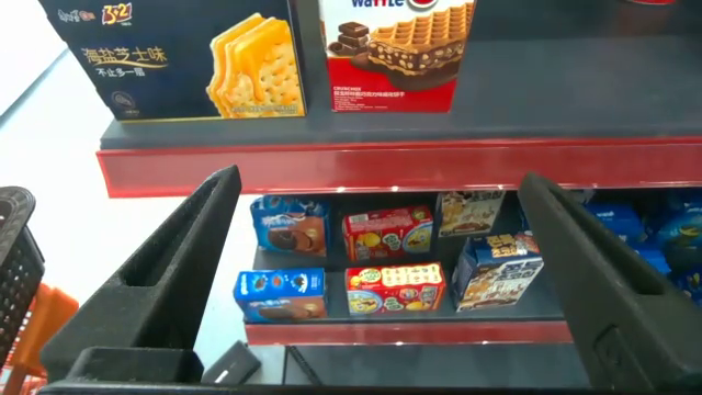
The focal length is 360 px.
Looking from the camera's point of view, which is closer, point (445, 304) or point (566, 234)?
point (566, 234)

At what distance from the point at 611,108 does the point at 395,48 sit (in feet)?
0.61

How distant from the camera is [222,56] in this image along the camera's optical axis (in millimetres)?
251

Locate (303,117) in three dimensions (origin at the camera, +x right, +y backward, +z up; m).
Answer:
(-0.037, -0.287, 0.066)

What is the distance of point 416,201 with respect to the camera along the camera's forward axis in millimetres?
606

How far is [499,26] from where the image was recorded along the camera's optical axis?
37.0 cm

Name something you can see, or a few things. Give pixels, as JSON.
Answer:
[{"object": "black basket", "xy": [17, 263]}]

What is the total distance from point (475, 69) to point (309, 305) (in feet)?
1.27

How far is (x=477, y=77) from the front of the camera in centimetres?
31.5

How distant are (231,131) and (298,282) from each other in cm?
29.8

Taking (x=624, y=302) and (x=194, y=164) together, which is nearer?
(x=624, y=302)

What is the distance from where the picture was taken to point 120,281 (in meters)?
0.08

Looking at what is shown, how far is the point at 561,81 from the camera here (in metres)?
0.31

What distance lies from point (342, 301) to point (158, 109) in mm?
402

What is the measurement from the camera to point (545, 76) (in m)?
0.32

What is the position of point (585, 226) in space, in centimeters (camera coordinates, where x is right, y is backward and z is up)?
(6.6, -10.0, -0.7)

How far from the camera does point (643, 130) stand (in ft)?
0.89

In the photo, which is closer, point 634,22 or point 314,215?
point 634,22
